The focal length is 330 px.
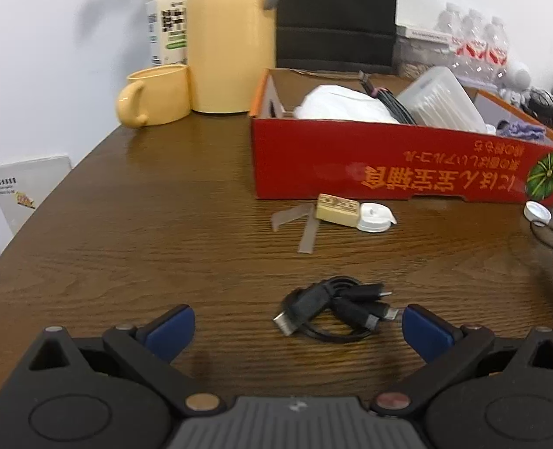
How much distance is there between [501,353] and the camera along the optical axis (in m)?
0.073

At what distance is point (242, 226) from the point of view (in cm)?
24.1

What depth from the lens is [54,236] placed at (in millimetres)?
238

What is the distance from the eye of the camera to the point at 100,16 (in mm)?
562

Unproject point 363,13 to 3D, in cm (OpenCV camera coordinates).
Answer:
(14.7, -37.3, 47.1)

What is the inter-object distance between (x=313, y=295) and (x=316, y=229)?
7.4cm

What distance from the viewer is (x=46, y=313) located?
17.3 cm

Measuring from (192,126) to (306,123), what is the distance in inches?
9.94

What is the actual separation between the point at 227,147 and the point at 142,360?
0.313 meters

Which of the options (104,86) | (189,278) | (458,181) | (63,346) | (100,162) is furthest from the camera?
(104,86)

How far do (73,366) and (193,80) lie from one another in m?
0.459

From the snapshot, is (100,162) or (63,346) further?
(100,162)

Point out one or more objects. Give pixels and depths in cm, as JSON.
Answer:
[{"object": "white round lid", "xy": [374, 218], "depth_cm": 23.0}]

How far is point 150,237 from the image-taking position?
0.234 m

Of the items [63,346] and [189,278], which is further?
[189,278]

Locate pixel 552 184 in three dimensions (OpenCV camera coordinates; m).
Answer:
(0.279, -0.042, 0.241)

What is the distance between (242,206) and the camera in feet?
0.862

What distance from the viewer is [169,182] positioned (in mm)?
300
